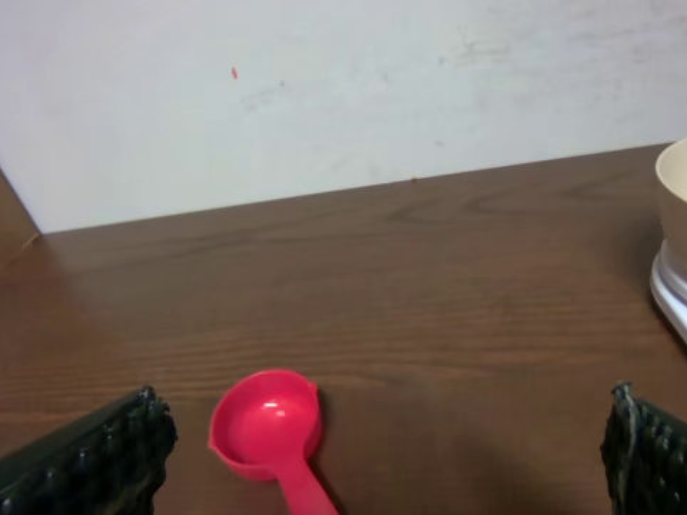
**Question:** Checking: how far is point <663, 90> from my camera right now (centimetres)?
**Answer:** 51.3 centimetres

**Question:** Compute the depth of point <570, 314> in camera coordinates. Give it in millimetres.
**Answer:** 330 millimetres

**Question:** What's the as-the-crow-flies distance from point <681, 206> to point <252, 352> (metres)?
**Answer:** 0.315 metres

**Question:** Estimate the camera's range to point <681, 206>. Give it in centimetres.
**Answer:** 24.6 centimetres

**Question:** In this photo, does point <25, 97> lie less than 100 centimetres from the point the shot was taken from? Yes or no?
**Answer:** Yes

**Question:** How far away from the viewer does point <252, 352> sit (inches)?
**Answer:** 15.0 inches

